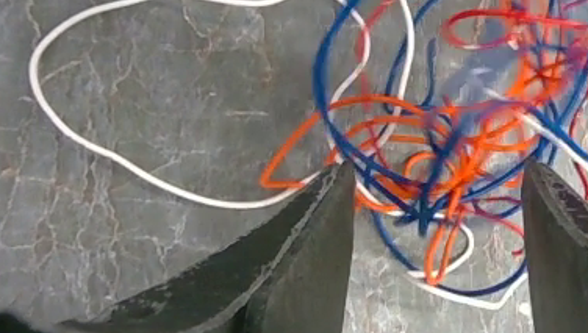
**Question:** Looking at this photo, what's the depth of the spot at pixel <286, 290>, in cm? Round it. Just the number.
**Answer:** 9

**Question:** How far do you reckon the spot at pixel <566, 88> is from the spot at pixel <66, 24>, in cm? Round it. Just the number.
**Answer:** 17

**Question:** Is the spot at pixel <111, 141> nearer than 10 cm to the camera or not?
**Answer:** nope

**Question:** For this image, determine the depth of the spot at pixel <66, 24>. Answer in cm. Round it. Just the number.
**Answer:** 21

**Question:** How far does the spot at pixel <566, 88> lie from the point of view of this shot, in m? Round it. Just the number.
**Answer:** 0.24

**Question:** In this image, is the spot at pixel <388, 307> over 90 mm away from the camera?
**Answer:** yep

